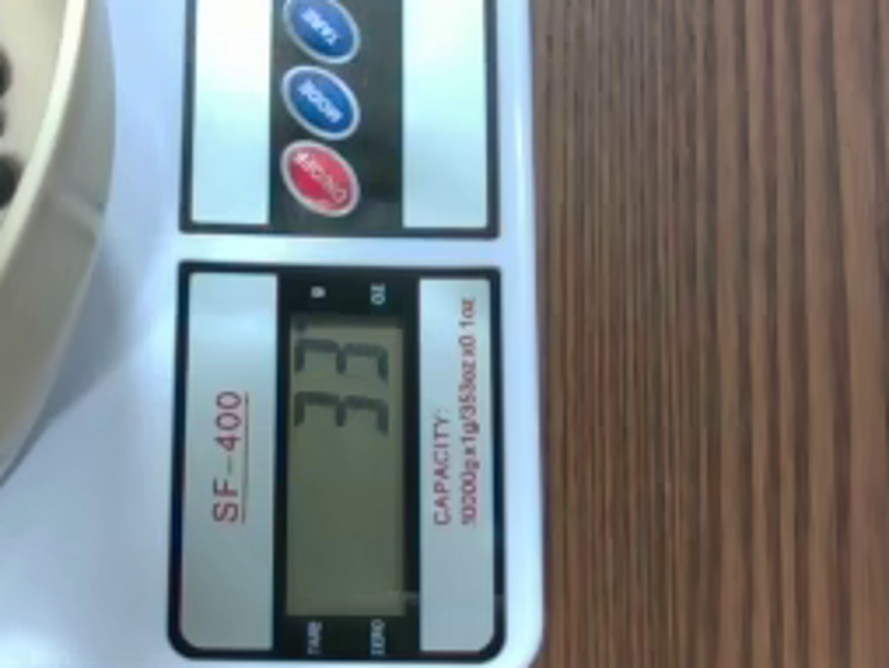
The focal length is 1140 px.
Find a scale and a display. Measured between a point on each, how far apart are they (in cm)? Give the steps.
Scale: at (253, 533), depth ≈ 19.1 cm
Display: at (348, 351), depth ≈ 19.6 cm
Gap across the image ≈ 3.5 cm
Depth gap = 19.6 − 19.1 = 0.5 cm
Total distance = √(gap across the image² + depth gap²) = √(3.5² + 0.5²) = 3.5 cm
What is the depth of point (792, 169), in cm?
21.4
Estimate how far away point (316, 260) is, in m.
0.198
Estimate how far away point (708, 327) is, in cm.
21.0
